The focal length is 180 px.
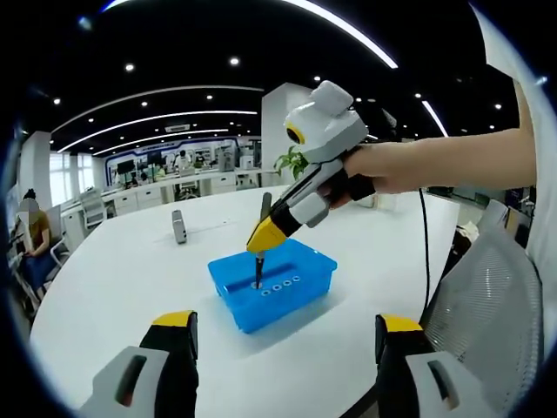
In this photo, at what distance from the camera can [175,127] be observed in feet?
13.21

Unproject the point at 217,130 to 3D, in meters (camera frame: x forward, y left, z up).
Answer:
(4.500, 2.085, 2.763)

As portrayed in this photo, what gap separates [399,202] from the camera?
0.90m

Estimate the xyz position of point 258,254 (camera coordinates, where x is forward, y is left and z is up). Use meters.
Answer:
(0.205, 0.035, -0.033)

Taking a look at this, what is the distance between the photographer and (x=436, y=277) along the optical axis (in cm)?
28.1

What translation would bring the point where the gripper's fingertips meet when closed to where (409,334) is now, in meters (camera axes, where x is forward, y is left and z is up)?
(-0.048, -0.059, 0.002)

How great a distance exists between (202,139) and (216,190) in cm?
306.3

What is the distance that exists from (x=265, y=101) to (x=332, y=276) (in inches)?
154.67

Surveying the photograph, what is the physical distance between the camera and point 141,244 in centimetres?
42.2

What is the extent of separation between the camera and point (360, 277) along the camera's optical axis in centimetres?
31.4

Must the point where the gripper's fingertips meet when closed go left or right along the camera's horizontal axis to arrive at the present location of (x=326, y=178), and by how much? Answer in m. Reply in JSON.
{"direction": "right", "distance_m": 0.031}

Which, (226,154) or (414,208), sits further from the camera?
(226,154)

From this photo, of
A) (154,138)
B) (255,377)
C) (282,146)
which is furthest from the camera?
(154,138)

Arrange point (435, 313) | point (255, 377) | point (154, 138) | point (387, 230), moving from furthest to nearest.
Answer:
1. point (154, 138)
2. point (387, 230)
3. point (435, 313)
4. point (255, 377)

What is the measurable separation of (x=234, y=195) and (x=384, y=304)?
3.146 ft

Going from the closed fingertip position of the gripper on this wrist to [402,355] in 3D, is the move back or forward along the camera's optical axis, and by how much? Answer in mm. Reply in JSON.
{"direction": "back", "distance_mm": 62}

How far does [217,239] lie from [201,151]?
5195 mm

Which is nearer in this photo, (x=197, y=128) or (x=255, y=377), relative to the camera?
(x=255, y=377)

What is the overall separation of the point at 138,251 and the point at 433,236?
907 mm

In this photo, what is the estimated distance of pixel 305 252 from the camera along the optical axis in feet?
1.06

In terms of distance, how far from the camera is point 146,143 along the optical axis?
3813 millimetres

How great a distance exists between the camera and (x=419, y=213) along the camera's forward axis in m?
0.70

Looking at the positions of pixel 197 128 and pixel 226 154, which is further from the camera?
pixel 197 128

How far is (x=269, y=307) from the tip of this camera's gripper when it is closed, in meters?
0.10

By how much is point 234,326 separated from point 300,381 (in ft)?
0.38

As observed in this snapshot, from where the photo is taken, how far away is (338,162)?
0.521ft

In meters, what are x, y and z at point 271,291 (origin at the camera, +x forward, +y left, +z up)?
(0.280, 0.029, -0.105)
